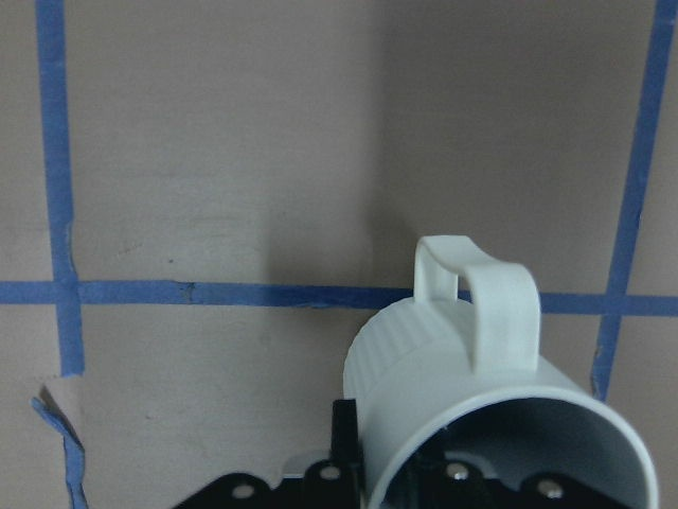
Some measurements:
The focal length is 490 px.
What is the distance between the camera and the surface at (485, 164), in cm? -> Its depth is about 20.8 cm.
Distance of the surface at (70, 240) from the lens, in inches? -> Approximately 7.9 in.
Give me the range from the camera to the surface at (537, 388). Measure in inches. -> Close to 5.0 in.
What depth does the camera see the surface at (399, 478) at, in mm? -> The camera is 136 mm from the surface at (399, 478).
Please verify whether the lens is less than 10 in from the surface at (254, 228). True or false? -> True
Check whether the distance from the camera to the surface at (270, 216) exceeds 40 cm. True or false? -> False
